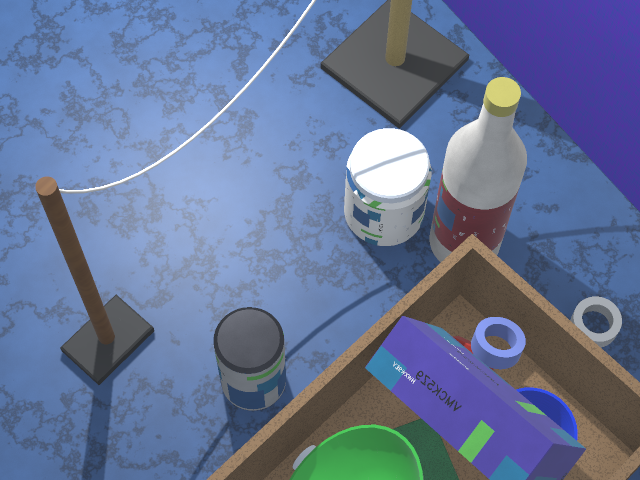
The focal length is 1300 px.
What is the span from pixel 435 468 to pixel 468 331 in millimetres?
163

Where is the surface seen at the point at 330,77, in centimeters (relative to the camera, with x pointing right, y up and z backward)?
(1.2, 18.4, -146.8)

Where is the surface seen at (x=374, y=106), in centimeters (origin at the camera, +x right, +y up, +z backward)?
(6.1, 14.9, -144.3)

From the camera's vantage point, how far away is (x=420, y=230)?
138.9 cm

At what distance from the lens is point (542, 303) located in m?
1.225

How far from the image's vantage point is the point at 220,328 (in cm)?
121.0

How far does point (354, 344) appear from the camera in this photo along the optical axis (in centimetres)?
120.6

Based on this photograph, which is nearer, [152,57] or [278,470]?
[278,470]

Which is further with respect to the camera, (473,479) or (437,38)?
(437,38)

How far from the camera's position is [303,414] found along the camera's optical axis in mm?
1206

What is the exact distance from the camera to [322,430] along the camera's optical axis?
1.292 meters

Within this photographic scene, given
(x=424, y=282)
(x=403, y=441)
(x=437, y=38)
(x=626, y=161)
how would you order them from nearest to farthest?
(x=403, y=441) < (x=424, y=282) < (x=437, y=38) < (x=626, y=161)

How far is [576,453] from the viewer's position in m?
1.147

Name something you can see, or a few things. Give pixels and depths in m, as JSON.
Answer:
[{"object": "jar", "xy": [387, 187], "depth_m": 1.282}, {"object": "box", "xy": [472, 405], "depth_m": 1.129}]

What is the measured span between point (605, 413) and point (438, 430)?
8.69 inches

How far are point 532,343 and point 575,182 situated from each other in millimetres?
215

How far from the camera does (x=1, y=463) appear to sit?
1278 millimetres

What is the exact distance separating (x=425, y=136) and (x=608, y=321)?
28.5 centimetres
